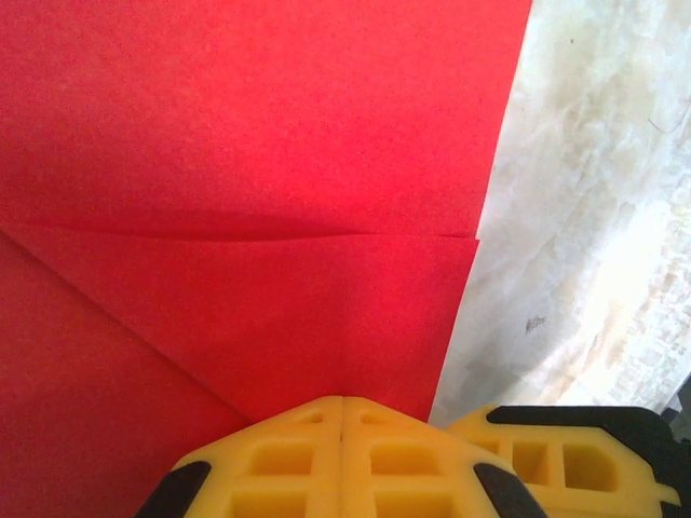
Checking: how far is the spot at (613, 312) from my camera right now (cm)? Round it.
20
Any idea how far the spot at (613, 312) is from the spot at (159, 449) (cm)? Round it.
21
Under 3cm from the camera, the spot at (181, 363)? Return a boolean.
false
